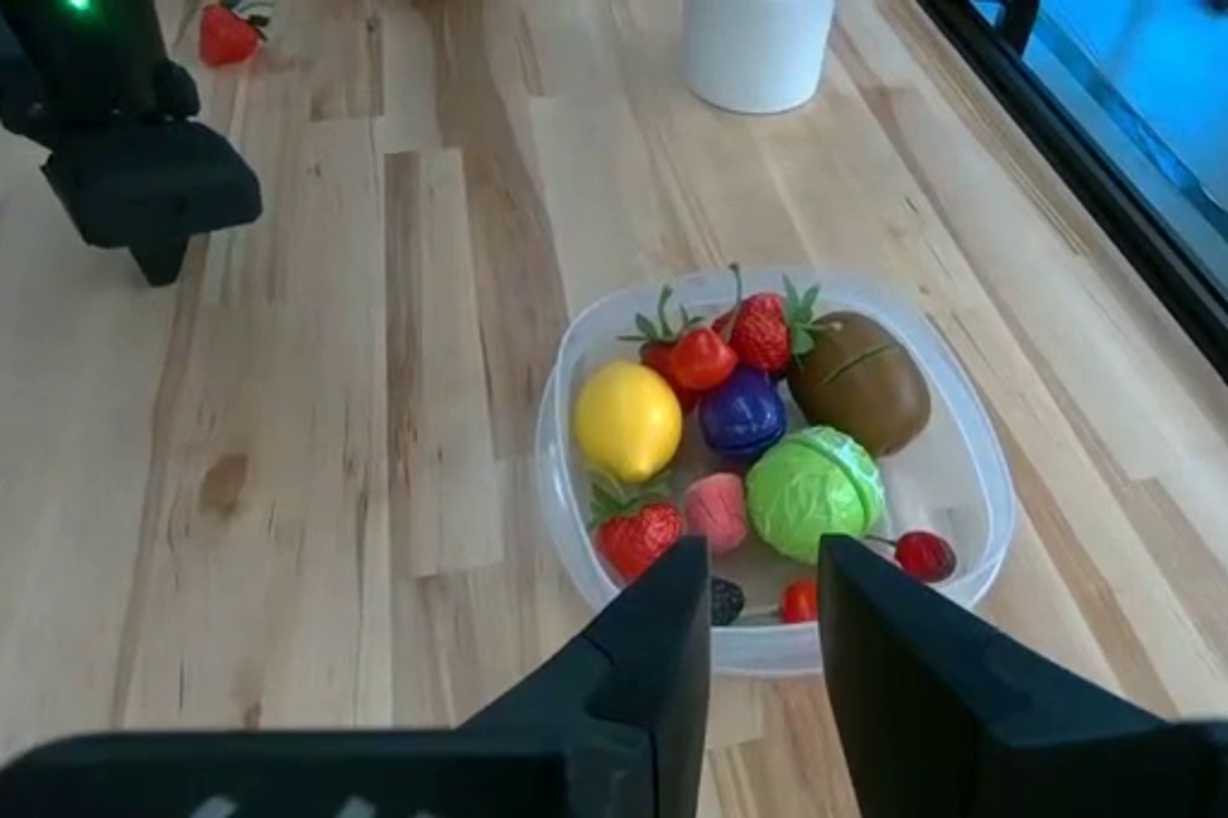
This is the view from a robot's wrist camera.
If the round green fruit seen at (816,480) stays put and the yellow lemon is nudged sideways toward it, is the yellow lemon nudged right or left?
right

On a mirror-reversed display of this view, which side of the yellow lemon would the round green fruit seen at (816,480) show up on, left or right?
left

